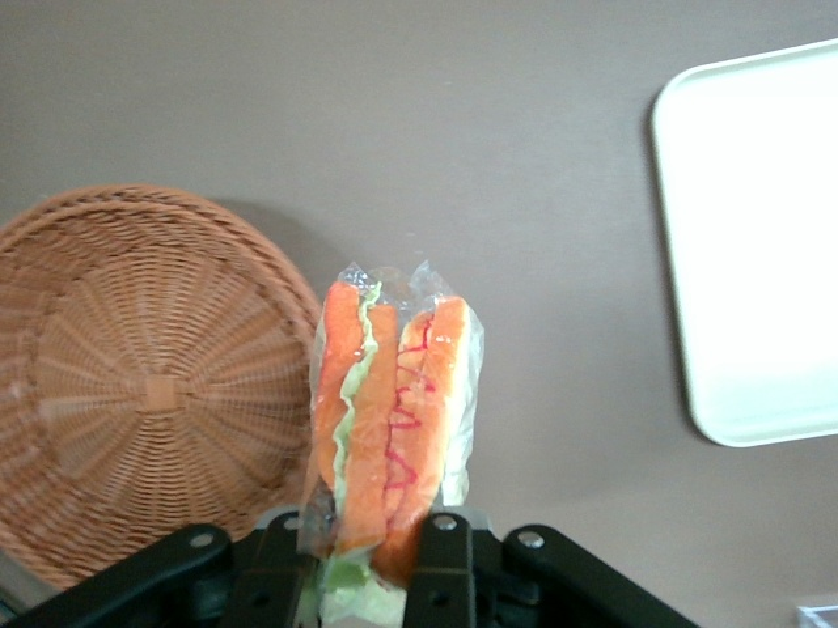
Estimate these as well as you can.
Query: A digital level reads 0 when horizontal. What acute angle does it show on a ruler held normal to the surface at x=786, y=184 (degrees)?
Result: 89 deg
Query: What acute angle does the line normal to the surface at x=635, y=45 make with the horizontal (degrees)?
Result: 90 deg
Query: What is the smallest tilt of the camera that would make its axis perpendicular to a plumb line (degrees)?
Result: 84 deg
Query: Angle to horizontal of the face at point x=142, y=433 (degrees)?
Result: 1 deg
